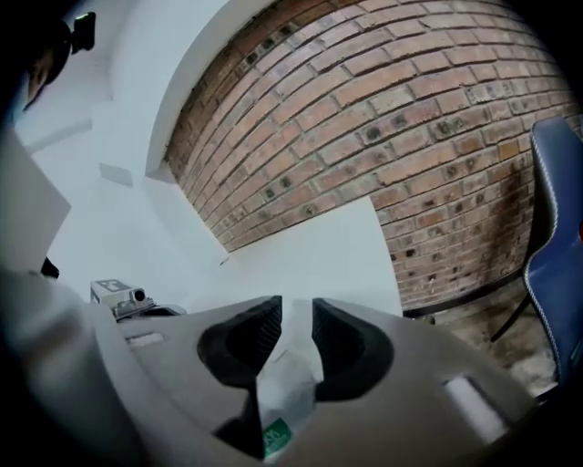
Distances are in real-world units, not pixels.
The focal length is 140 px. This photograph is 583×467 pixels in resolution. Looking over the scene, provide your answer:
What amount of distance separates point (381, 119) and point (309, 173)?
0.819ft

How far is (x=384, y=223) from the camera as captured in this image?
1.300ft

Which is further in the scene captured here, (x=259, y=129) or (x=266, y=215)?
(x=266, y=215)

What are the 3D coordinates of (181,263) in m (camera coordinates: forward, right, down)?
(0.598, -0.592, 0.172)

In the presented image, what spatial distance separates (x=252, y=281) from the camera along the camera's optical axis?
349mm

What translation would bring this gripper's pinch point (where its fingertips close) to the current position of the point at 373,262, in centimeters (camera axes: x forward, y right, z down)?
(7.6, 12.1, -0.7)

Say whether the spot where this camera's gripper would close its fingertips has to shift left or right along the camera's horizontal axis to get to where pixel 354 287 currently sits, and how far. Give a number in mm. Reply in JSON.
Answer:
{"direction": "right", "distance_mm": 88}

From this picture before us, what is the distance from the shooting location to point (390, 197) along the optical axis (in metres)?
0.352

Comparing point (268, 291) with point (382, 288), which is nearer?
point (382, 288)

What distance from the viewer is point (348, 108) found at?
27.4 centimetres

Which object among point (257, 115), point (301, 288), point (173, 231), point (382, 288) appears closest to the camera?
point (382, 288)

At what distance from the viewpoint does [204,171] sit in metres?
0.541

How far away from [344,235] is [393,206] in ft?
0.722

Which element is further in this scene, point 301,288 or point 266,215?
point 266,215

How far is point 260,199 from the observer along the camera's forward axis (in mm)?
516

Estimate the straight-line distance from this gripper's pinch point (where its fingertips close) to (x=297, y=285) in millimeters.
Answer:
145

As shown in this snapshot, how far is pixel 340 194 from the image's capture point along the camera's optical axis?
40.4 cm

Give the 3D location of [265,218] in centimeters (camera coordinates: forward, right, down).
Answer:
(55.6, -11.9, -4.9)

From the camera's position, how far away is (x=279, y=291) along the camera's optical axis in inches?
10.11

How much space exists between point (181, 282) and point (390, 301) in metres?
0.840

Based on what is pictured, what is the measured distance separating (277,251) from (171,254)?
60.5 cm

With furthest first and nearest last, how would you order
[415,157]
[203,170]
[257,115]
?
[203,170]
[257,115]
[415,157]

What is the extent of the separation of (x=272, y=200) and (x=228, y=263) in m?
0.399

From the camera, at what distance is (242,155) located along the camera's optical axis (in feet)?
1.454

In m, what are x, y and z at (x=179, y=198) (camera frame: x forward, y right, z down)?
(0.664, -0.671, -0.187)

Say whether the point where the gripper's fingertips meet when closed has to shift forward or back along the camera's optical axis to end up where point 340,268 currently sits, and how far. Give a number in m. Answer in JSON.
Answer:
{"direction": "forward", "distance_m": 0.109}

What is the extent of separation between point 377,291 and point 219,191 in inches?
25.99
